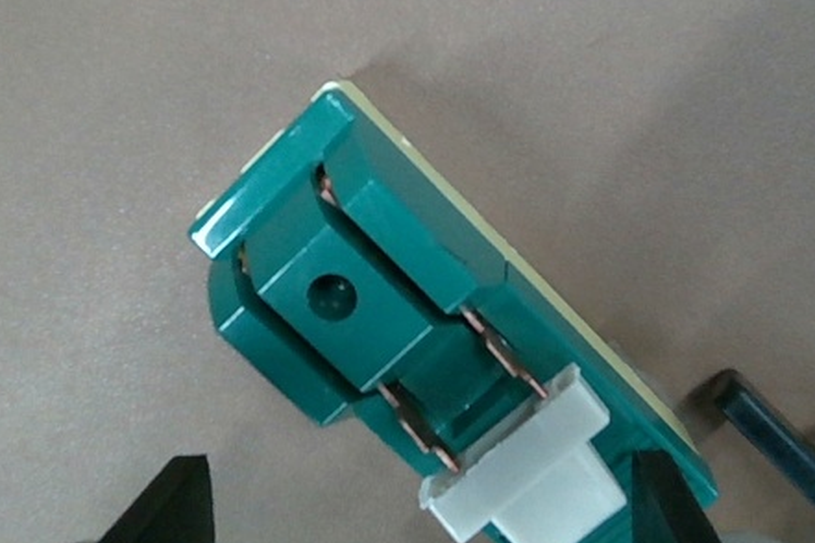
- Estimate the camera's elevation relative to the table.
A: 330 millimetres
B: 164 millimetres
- B: 164 millimetres
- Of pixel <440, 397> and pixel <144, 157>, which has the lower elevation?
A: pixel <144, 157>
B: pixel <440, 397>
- A: pixel <144, 157>
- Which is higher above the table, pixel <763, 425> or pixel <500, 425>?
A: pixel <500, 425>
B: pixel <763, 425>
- A: pixel <500, 425>
